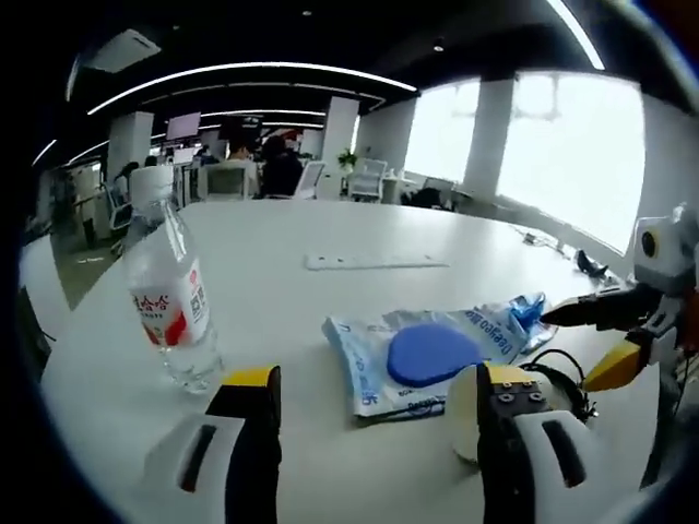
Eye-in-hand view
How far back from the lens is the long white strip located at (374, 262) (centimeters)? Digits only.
43.0
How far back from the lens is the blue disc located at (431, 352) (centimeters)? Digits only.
22.5
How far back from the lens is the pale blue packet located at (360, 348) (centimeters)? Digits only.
21.3
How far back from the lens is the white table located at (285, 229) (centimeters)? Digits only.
52.7
